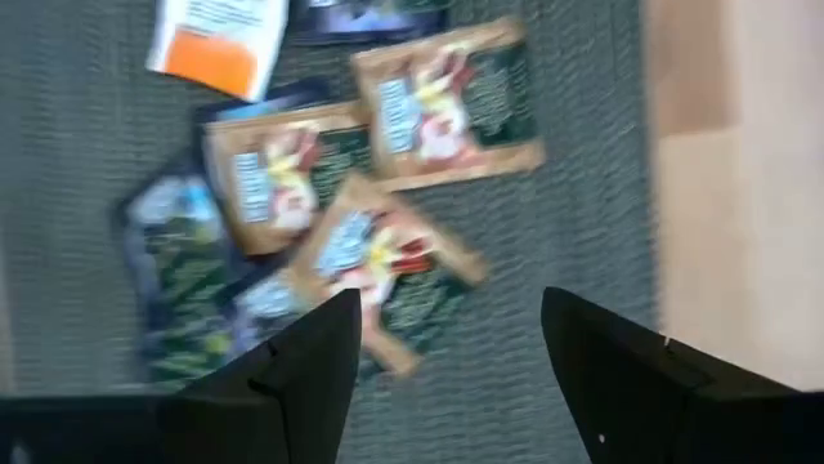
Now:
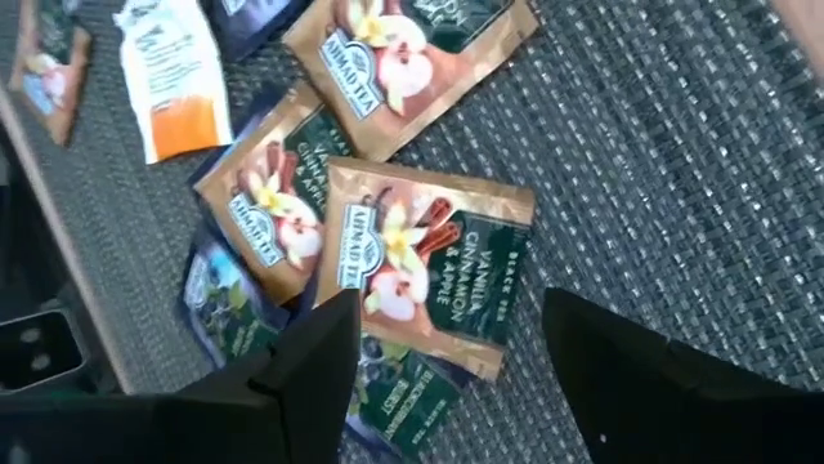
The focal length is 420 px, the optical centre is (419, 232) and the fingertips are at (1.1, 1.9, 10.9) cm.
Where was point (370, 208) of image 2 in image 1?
[367, 221]
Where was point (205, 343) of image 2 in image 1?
[135, 255]
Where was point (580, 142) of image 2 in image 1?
[531, 245]
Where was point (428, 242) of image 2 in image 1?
[401, 264]
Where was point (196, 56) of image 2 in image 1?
[260, 14]
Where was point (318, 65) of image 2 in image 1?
[373, 93]
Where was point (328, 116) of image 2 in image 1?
[365, 137]
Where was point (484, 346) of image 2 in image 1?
[409, 351]
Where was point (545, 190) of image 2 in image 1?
[495, 264]
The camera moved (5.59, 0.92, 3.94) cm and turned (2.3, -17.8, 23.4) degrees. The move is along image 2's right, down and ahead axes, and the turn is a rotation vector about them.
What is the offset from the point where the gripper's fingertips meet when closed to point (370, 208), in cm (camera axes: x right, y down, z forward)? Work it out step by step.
In image 1: (367, 221)
Lens distortion: small
Corrected for the turn = (367, 221) rotated by (-2.3, 17.8, -23.4) degrees = (498, 233)
Disparity in x = 498 - 370 = 128 px
Pixels from centre = 498 - 419 = 79 px
Depth = (focal length · move right - pixels from centre · move ahead) / disparity = (420 · 5.59 - 79 · 3.94) / 128 = (2347.8 - 311.26) / 128 = 2036.54 / 128 = 15.9 cm
Right of the camera = (x - centre x) · depth / focal length = (370 - 419) · 15.9 / 420 = -1.9 cm
Down from the camera = (y - centre y) · depth / focal length = (208 - 232) · 15.9 / 420 = -0.9 cm
From the fingertips = (right, down, depth) - fingertips = (-1.9, -0.9, 15.9) - (1.1, 1.9, 10.9) = (-3.0, -2.8, 5.0) cm
Between the fingers? no
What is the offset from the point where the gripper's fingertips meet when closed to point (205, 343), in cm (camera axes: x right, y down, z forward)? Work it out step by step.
In image 1: (135, 255)
Lens distortion: small
Corrected for the turn = (135, 255) rotated by (-2.3, 17.8, -23.4) degrees = (322, 340)
Disparity in x = 322 - 205 = 117 px
Pixels from centre = 322 - 419 = -97 px
Depth = (focal length · move right - pixels from centre · move ahead) / disparity = (420 · 5.59 - (-97) · 3.94) / 117 = (2347.8 - (-382.18)) / 117 = 2729.98 / 117 = 23.3 cm
Right of the camera = (x - centre x) · depth / focal length = (205 - 419) · 23.3 / 420 = -11.9 cm
Down from the camera = (y - centre y) · depth / focal length = (343 - 232) · 23.3 / 420 = 6.2 cm
From the fingertips = (right, down, depth) - fingertips = (-11.9, 6.2, 23.3) - (1.1, 1.9, 10.9) = (-13.0, 4.3, 12.4) cm
Between the fingers? no
